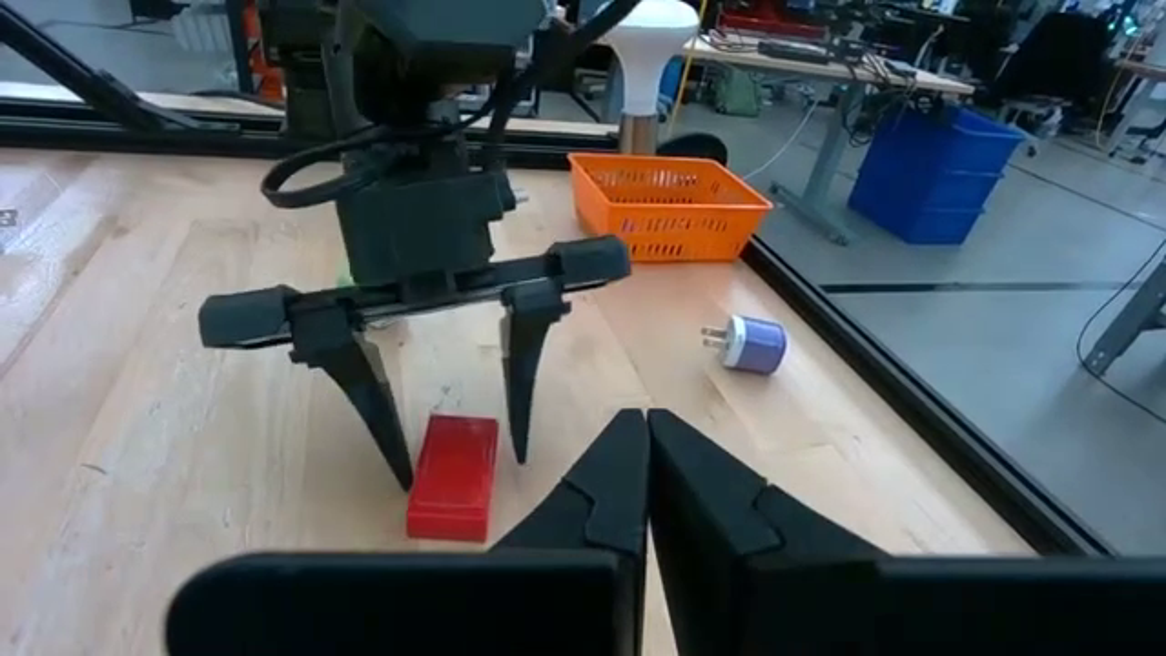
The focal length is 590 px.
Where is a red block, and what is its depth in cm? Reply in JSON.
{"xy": [447, 516], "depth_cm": 24.8}
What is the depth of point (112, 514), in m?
0.238
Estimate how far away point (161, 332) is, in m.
0.334
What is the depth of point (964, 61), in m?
4.506
